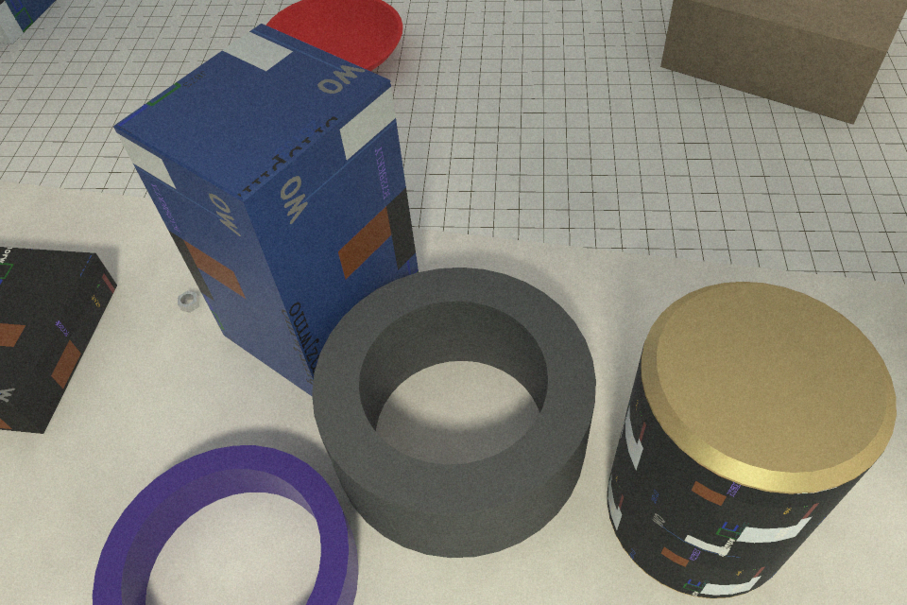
Between the box at pixel column 278, row 191 and the can at pixel column 743, row 435, which is further from where the shot was taken?

the box

Compare the depth of the bowl at pixel column 344, row 28 and point column 733, row 483; which is closer to the camera?

point column 733, row 483

How far does the camera sit from point column 699, row 531? (in cm)

24.6 cm

